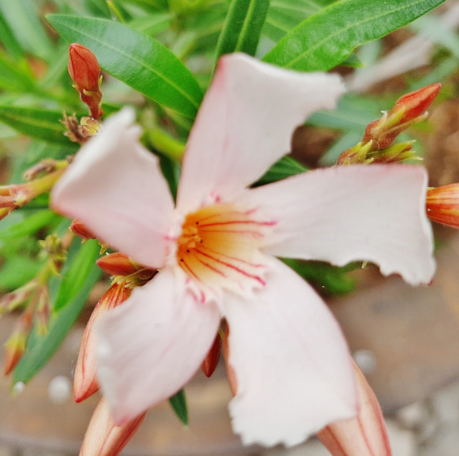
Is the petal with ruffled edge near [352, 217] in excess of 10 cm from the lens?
No.
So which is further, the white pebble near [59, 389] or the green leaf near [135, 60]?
white pebble
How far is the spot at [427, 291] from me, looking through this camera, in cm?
19
